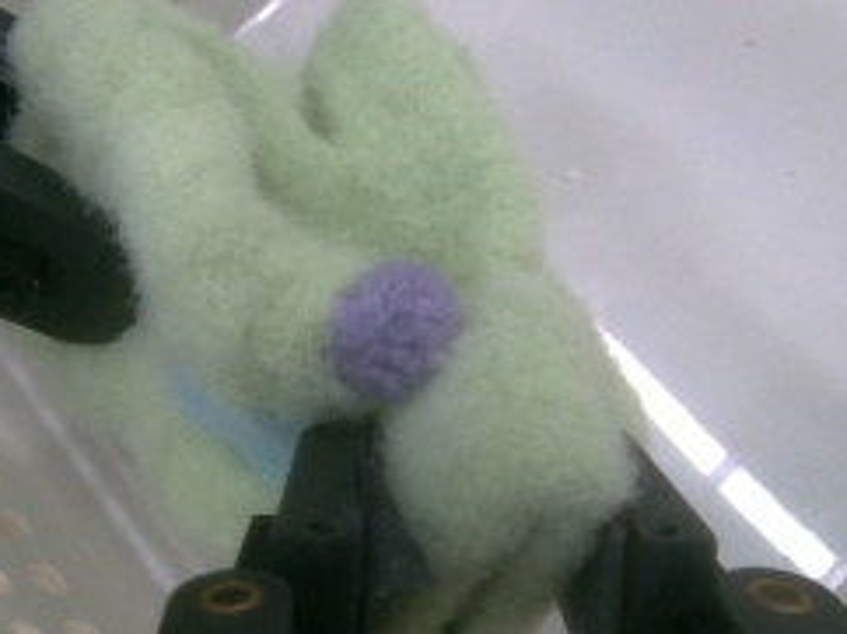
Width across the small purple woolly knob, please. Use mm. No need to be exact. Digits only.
16
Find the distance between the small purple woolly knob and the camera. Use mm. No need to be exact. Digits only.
85
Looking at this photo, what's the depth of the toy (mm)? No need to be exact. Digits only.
85
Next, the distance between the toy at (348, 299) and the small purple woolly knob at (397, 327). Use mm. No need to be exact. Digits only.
6
